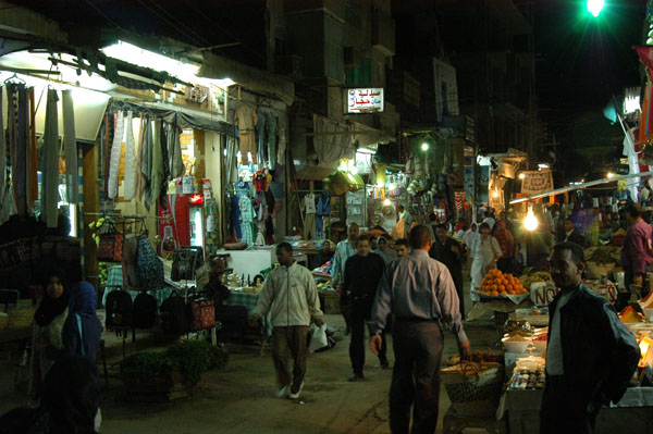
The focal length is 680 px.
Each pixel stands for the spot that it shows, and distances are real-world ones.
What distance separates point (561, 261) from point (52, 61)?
7.29 m

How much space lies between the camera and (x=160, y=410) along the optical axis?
8.45 metres

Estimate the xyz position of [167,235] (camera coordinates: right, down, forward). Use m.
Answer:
(-3.70, 0.43, 15.72)

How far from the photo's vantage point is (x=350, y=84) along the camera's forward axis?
84.6ft

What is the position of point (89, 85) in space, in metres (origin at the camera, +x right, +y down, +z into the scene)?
(-3.96, -2.20, 11.35)

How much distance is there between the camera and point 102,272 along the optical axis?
520 inches

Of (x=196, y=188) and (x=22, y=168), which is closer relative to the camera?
(x=22, y=168)

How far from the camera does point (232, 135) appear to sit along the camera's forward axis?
14.9 meters

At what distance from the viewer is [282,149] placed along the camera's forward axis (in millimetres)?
16438

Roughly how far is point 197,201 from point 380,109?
6.91 m

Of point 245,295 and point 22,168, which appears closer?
point 22,168

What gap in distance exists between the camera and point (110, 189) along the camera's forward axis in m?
11.6

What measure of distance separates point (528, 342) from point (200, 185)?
10600 mm

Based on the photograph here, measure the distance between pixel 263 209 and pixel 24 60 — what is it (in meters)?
8.34

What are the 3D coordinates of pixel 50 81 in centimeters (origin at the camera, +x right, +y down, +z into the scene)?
(-440, -217, 1080)

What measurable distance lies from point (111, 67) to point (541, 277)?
8460mm

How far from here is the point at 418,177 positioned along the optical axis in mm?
29156

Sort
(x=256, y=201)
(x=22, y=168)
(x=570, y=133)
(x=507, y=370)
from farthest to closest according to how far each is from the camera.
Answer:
1. (x=570, y=133)
2. (x=256, y=201)
3. (x=22, y=168)
4. (x=507, y=370)

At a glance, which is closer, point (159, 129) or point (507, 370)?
point (507, 370)

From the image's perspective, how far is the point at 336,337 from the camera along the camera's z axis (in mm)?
13336

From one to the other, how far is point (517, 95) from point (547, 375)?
43.5 metres

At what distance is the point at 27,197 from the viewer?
366 inches

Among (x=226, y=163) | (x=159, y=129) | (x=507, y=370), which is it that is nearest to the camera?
(x=507, y=370)
